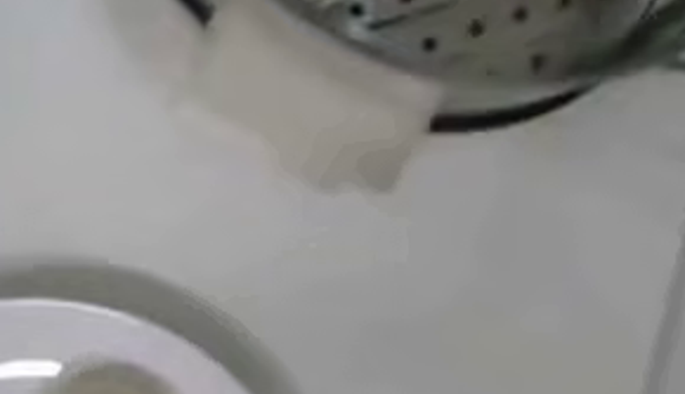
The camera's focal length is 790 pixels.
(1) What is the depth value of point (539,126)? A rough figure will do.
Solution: about 541 millimetres
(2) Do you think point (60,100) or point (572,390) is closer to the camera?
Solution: point (60,100)
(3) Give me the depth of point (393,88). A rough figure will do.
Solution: about 283 millimetres
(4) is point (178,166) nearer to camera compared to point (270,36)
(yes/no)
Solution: no
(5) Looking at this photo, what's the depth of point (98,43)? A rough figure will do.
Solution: about 448 millimetres
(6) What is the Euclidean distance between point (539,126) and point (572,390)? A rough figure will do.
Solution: about 176 millimetres
